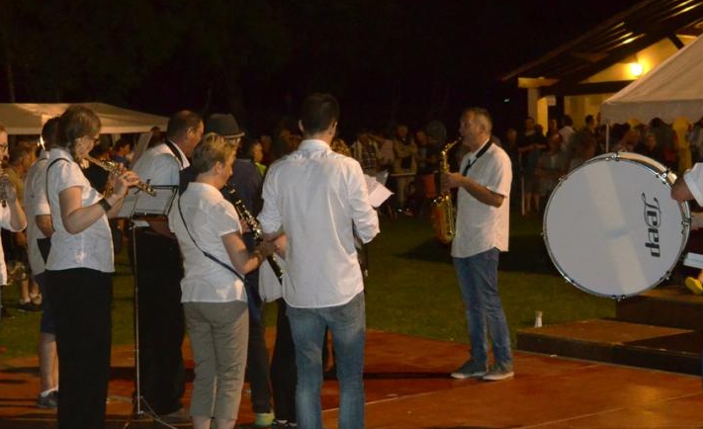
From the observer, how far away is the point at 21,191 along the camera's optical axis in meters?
11.6

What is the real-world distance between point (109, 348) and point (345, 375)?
4.07 feet

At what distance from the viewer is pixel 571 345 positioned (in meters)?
10.4

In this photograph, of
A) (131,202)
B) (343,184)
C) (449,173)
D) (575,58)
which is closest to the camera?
(343,184)

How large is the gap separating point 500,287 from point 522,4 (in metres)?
37.7

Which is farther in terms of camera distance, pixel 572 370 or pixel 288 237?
pixel 572 370

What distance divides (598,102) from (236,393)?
26.0m

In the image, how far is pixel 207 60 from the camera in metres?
45.7

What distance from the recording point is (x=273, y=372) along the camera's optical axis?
804 cm

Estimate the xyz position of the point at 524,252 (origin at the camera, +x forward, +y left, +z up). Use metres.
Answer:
(18.99, -2.45, -0.54)

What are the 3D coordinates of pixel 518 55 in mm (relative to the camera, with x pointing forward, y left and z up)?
(49516, -6187, 5875)

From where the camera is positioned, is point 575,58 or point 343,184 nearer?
point 343,184

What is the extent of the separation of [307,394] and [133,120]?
23.9 metres

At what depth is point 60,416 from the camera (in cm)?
711

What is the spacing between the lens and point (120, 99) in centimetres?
4636

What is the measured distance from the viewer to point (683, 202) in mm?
6773

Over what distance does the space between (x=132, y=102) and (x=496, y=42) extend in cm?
1406

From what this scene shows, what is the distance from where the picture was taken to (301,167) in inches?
259

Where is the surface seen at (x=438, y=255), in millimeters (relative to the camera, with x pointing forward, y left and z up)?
(19117, -1241, -585)

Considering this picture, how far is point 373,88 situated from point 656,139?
29995mm

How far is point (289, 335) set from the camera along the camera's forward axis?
8192 mm

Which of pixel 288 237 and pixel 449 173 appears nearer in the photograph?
pixel 288 237

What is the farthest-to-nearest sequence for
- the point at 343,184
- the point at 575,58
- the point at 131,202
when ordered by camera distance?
1. the point at 575,58
2. the point at 131,202
3. the point at 343,184
